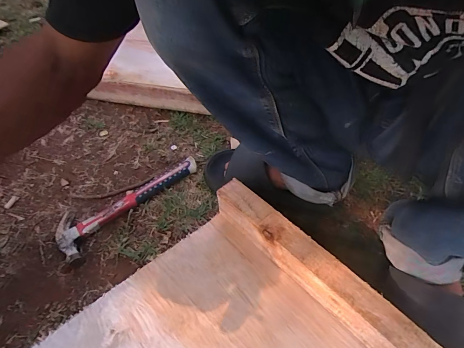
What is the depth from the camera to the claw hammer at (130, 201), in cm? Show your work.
Edge pixels: (61, 251), (190, 156)
True size across the line of sight ≈ 29.4 cm
Size in the image = √((190 − 61)² + (251 − 156)²) = 160 px
Focal length ≈ 320 px
Distance = focal length × true size / size in the image = 320 × 29.4 / 160 = 58.8 cm
